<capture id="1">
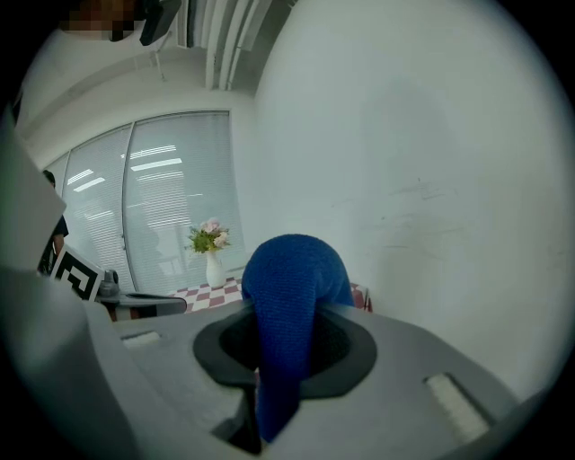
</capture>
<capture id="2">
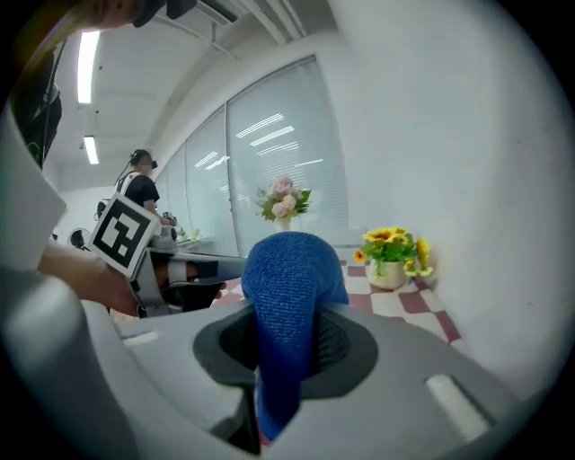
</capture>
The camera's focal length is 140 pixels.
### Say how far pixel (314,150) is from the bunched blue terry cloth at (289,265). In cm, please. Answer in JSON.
{"result_cm": 97.3}

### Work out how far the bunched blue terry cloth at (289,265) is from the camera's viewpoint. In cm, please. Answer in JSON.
{"result_cm": 8.4}

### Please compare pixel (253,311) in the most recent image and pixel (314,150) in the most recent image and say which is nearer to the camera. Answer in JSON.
{"result": "pixel (253,311) in the most recent image"}

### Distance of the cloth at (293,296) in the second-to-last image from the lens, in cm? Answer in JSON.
{"result_cm": 7.8}

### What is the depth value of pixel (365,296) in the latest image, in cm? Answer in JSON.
{"result_cm": 29.5}

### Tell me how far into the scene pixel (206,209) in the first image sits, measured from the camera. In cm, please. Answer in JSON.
{"result_cm": 103.0}

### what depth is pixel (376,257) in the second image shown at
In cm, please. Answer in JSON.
{"result_cm": 31.2}

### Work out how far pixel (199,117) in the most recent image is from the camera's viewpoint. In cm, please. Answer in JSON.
{"result_cm": 128.1}

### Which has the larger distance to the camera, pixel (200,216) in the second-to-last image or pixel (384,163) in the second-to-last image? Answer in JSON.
{"result": "pixel (200,216) in the second-to-last image"}

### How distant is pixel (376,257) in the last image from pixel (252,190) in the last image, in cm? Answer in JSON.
{"result_cm": 107.2}

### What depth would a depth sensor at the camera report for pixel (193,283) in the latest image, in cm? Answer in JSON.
{"result_cm": 12.7}

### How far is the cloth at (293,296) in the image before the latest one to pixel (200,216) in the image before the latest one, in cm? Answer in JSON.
{"result_cm": 119.5}

